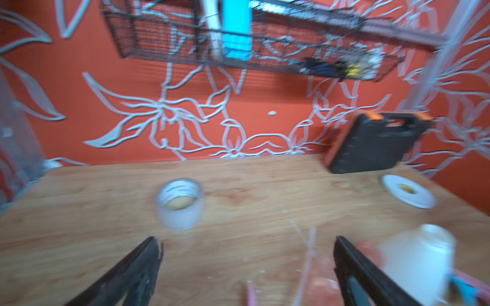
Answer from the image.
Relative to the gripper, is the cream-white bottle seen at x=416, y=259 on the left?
no
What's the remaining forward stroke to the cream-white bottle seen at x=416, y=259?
About 2.7 inches, forward only.
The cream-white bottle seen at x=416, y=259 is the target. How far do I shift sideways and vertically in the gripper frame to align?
Go 8.2 inches to the right and 4.9 inches down.
